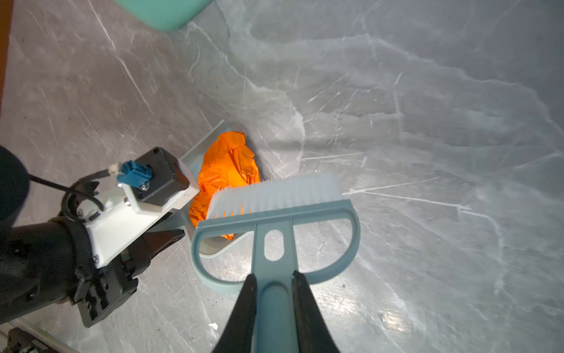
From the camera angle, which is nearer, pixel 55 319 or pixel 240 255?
pixel 240 255

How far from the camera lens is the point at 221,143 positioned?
0.244 m

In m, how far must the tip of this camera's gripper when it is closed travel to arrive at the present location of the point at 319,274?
0.023

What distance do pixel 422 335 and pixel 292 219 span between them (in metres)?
0.179

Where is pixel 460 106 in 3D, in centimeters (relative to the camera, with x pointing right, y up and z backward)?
(16.9, 5.4, -18.0)

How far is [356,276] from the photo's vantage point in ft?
0.659

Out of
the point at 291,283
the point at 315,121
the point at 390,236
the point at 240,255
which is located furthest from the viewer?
the point at 240,255

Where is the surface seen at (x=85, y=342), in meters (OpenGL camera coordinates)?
(-0.316, -0.269, -0.331)

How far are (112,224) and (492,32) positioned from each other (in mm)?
357

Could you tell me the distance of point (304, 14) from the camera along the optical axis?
234 millimetres

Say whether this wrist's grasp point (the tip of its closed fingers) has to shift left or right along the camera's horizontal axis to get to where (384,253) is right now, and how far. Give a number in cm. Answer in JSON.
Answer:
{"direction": "right", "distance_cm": 10.8}

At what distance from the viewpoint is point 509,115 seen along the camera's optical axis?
0.554 feet

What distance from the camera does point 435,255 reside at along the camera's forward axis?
0.591 ft

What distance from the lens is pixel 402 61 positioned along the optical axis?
198mm

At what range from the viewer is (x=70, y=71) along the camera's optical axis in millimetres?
386

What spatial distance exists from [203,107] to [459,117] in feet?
0.938

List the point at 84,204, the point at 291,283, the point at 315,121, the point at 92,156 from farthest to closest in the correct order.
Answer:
the point at 92,156 → the point at 315,121 → the point at 84,204 → the point at 291,283

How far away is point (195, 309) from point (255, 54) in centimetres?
32.1

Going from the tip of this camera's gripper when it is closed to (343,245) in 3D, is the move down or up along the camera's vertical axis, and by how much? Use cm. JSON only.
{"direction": "down", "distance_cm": 2.3}

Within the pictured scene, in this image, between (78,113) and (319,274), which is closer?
(319,274)

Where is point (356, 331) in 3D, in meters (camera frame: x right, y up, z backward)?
(0.081, -0.150, -0.198)

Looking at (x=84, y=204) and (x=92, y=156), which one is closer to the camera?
(x=84, y=204)

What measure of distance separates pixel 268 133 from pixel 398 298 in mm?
206

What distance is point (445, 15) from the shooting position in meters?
0.188

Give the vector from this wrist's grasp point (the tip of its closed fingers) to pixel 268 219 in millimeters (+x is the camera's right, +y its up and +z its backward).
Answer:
(-3, 24, -23)

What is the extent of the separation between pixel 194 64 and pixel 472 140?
331 mm

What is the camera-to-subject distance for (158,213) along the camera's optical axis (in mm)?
156
